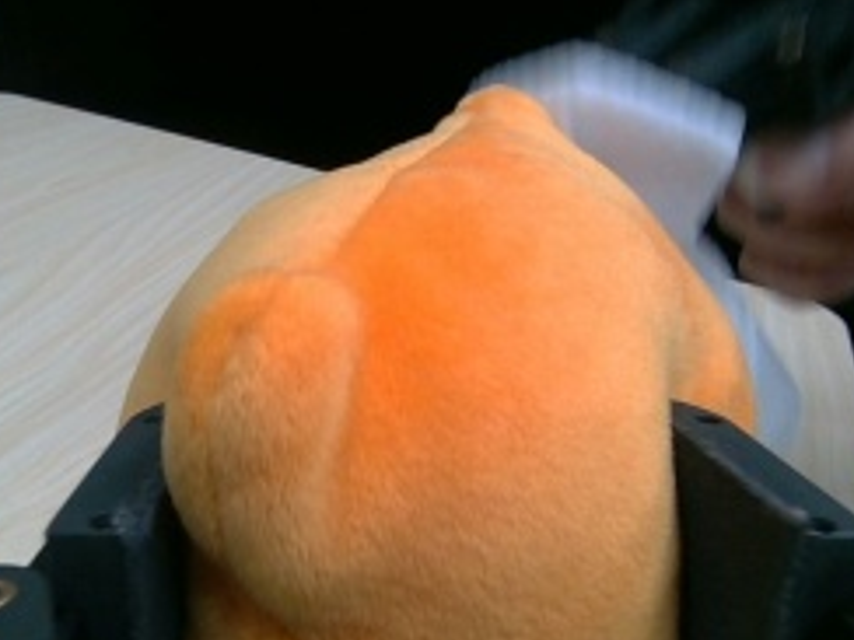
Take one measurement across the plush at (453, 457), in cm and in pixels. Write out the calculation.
Actual size ≈ 5.1 cm
Edges: (164, 443), (671, 468)
Apparent size = √((671 - 164)² + (468 - 443)²) = 508 px
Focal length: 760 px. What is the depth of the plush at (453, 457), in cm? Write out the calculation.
Depth = focal length × actual size / apparent size = 760 × 5.1 / 508 = 7.6 cm
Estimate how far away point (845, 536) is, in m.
0.065
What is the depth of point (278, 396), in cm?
6.9
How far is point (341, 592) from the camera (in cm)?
6.9
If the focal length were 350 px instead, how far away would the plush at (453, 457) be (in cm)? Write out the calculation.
Depth = focal length × actual size / apparent size = 350 × 5.1 / 508 = 3.5 cm
